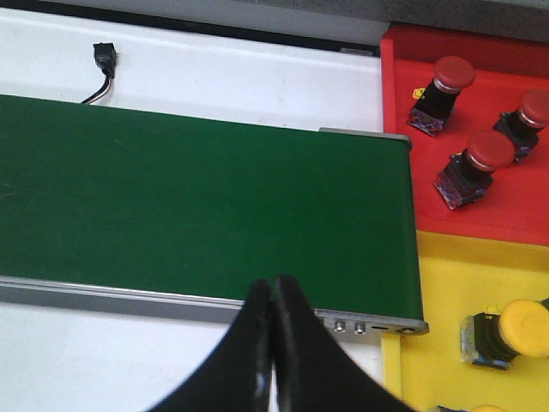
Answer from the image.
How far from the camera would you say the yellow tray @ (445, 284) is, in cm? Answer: approximately 36.6 centimeters
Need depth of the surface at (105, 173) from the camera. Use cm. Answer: approximately 31.9 centimeters
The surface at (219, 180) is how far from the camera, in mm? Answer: approximately 324 millimeters
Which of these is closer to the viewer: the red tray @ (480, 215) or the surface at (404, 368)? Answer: the surface at (404, 368)
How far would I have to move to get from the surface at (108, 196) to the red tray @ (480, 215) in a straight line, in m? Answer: approximately 0.329 meters
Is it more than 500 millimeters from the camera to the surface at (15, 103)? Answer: no
